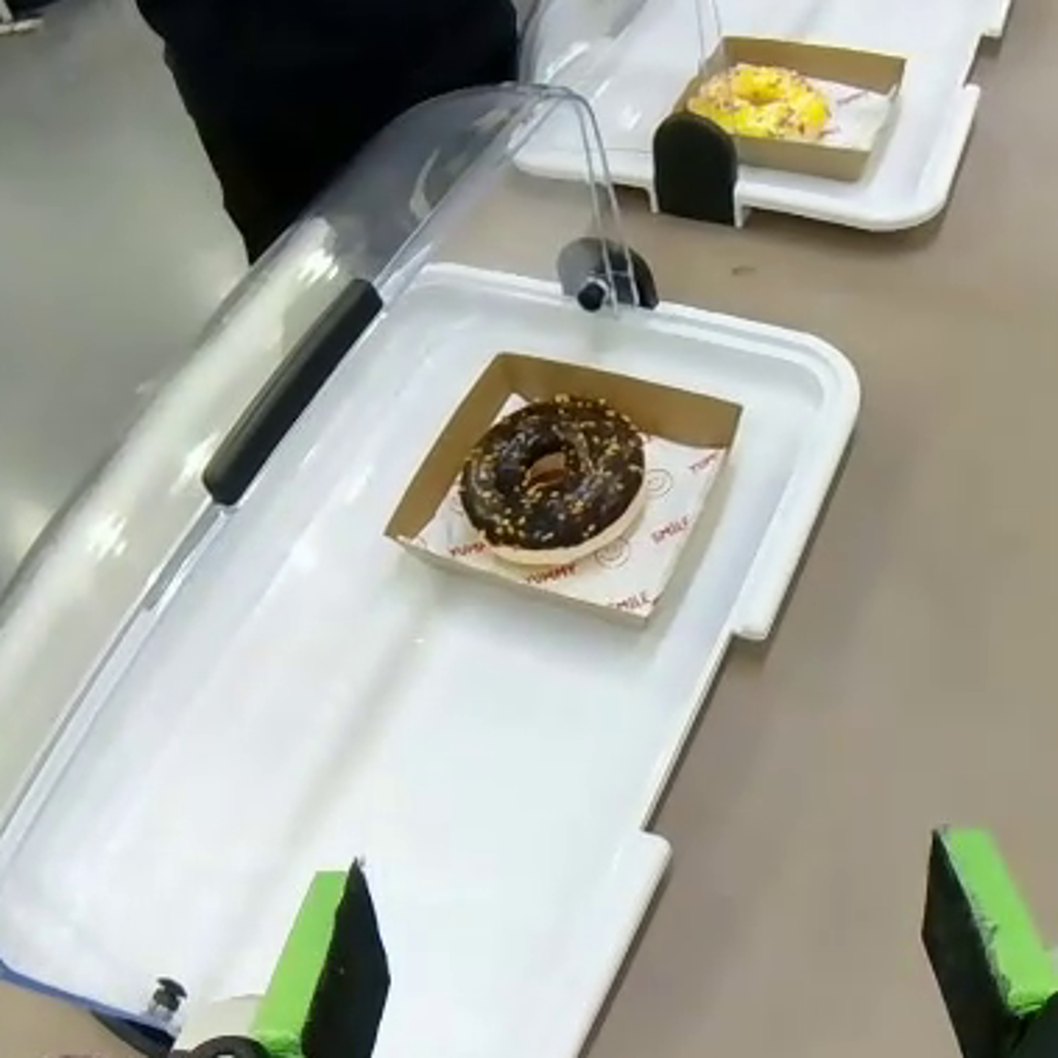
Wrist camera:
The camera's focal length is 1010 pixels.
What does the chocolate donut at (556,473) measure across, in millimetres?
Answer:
Approximately 91 mm.
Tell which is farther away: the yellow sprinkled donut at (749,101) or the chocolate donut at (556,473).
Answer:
Probably the yellow sprinkled donut.
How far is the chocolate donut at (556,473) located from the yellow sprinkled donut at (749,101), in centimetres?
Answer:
Roughly 33.6 cm in a straight line.
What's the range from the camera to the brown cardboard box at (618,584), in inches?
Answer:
I'd say 19.0 in.
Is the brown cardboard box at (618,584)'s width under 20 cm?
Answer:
Yes
